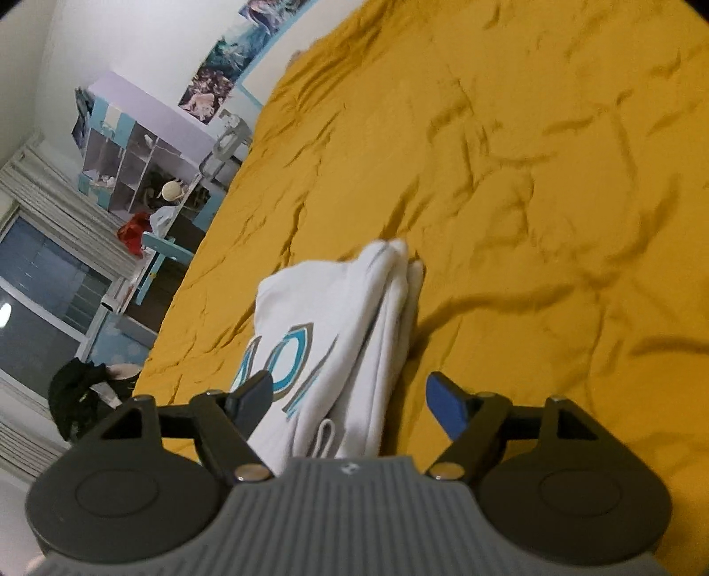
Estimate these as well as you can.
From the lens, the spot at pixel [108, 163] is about 2103 mm away.
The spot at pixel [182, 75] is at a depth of 1702 mm.
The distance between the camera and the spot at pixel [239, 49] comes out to 1539 mm.
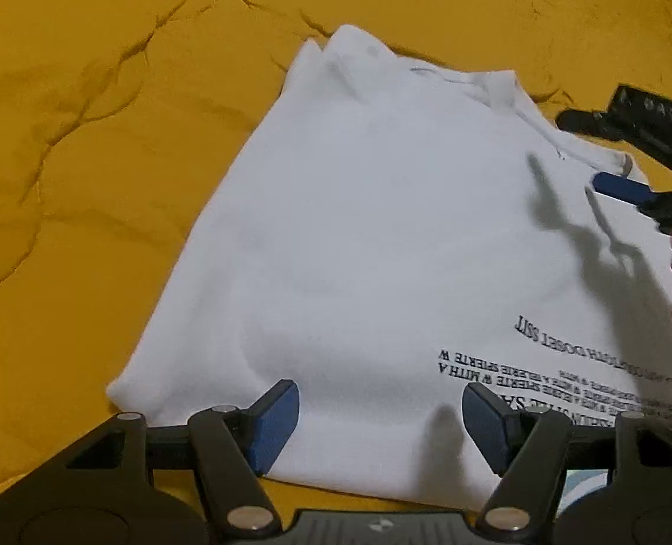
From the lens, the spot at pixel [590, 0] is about 729 mm away.
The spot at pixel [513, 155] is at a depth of 290 mm.
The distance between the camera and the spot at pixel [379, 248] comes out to 205 mm.
